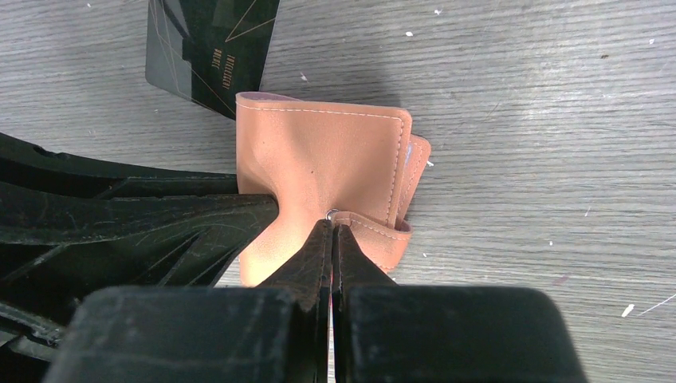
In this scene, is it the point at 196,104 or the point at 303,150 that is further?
the point at 196,104

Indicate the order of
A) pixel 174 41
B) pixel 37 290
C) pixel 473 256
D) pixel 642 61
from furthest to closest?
pixel 473 256 → pixel 174 41 → pixel 642 61 → pixel 37 290

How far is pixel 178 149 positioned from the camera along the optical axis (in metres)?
0.174

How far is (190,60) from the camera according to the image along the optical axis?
15.0 cm

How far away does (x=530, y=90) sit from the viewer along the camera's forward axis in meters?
0.128

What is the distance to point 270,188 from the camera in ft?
0.503

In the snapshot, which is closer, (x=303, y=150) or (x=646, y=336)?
(x=303, y=150)

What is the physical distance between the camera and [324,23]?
5.19 inches

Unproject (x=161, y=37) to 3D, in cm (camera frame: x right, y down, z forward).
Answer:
(-7.7, -6.7, 14.8)

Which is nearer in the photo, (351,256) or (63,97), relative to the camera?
(351,256)

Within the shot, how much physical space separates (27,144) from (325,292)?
0.351 feet

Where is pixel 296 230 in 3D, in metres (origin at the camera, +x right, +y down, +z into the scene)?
(-0.021, 0.017, 0.162)

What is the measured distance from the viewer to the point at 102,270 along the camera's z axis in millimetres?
109

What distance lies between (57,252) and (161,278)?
0.038 m

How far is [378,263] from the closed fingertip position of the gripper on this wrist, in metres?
0.027

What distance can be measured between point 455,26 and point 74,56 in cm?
17.1

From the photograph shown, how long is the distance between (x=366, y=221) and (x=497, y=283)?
0.080 m

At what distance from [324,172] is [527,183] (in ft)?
0.281

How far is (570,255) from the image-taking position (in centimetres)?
15.7

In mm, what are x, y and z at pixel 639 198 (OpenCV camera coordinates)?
(122, 2, 138)

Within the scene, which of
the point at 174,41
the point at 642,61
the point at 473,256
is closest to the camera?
the point at 642,61

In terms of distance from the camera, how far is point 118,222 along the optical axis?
0.100 m

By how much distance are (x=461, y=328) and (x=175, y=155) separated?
6.92 inches

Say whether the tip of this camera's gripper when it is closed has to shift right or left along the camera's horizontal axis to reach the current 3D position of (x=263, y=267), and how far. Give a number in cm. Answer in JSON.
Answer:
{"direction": "left", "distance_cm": 3.6}

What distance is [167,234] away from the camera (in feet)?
0.394

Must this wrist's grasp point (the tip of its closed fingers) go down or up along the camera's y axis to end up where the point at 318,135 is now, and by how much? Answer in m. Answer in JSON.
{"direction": "up", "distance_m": 0.039}

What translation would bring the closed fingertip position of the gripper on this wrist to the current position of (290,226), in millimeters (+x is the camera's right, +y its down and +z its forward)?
(-20, -1, 12)
